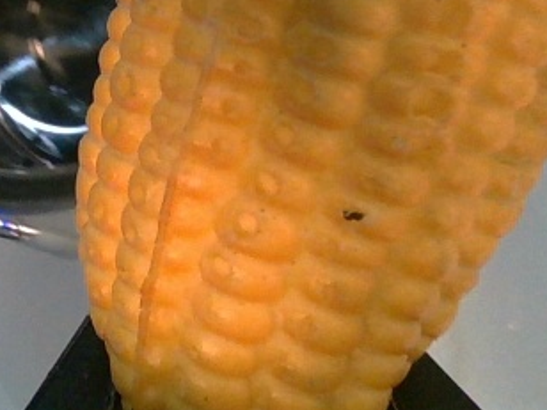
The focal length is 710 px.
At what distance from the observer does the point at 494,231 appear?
0.073 m

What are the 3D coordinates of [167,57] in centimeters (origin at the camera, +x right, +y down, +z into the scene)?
(-1.1, -1.5, 7.0)

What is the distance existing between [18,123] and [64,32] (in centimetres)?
6.0

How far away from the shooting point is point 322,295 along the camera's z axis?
0.225ft

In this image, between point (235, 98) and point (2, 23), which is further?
point (2, 23)

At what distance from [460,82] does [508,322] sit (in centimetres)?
27.5

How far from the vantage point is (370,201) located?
0.067 metres

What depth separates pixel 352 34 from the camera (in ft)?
0.208

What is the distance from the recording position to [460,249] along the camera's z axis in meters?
0.072

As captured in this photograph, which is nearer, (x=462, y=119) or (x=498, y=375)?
(x=462, y=119)

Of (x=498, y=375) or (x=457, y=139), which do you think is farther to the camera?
(x=498, y=375)

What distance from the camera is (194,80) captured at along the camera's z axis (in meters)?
0.068

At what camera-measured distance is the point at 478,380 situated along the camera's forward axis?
321mm

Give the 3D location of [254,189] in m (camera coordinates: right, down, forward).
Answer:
(-0.002, -0.002, 0.067)

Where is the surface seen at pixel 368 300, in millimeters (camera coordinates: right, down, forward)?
(9, 9, 70)

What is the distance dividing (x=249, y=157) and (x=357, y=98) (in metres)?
0.011

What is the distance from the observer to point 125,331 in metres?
0.073

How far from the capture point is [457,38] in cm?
6.4

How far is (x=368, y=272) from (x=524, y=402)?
0.273m
